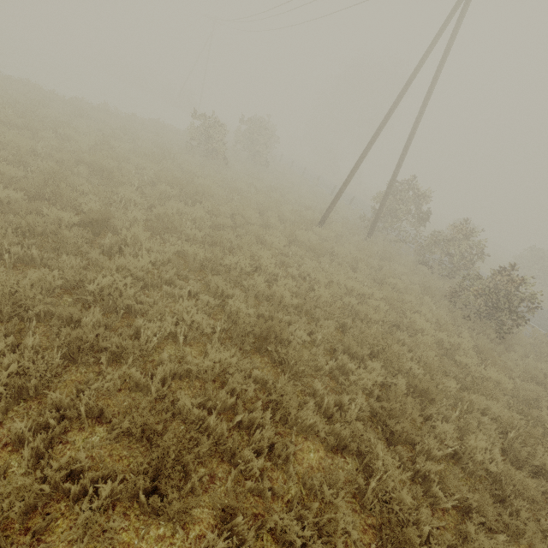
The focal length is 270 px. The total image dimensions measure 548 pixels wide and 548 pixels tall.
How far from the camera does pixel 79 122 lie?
11.4 metres

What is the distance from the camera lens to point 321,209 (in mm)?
15875

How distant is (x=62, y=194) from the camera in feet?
20.1

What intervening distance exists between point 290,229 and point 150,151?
6.40 metres

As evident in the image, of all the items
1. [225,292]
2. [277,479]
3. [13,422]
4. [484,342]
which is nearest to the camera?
[13,422]

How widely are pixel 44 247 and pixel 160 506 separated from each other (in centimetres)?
474

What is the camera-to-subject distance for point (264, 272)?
7.02 metres

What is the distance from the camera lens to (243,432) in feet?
12.0

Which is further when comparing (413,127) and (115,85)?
(115,85)

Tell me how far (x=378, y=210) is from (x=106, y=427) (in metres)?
14.5

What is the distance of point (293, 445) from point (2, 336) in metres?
3.64

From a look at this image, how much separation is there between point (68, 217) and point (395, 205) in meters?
15.1

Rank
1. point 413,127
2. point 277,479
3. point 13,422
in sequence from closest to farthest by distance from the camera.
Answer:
point 13,422 → point 277,479 → point 413,127

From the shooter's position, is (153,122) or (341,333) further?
(153,122)

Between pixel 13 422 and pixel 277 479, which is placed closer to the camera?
pixel 13 422

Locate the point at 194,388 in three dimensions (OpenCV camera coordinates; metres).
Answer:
(-1.14, 1.64, 3.93)

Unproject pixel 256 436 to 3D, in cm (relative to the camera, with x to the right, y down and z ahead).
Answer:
(-22, 201, 339)

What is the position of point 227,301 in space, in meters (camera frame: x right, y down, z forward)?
(-0.92, 0.55, 5.42)

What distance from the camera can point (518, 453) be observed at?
4.87m

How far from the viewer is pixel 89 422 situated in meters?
3.08

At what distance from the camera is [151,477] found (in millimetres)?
2771

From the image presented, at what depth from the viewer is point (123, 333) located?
390 centimetres
